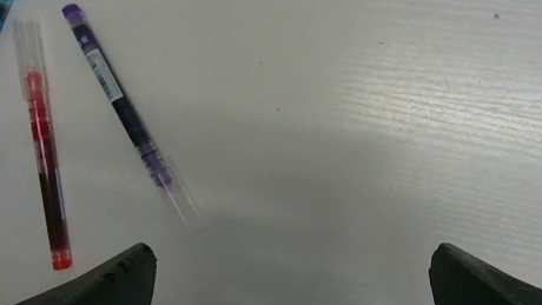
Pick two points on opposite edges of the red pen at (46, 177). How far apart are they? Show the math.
True span: about 14.1 cm
Edges: (25, 21), (59, 268)
Span in the image = sqrt((59 - 25)^2 + (268 - 21)^2) = 249 px
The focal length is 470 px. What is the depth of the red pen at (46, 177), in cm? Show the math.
Depth = focal length * true span / span in the image = 470 * 14.1 / 249 = 26.6 cm
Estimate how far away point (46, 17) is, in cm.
25.5
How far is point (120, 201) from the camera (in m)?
0.26
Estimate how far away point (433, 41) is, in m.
0.23
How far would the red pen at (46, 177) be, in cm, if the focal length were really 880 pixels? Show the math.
Depth = focal length * true span / span in the image = 880 * 14.1 / 249 = 49.8 cm
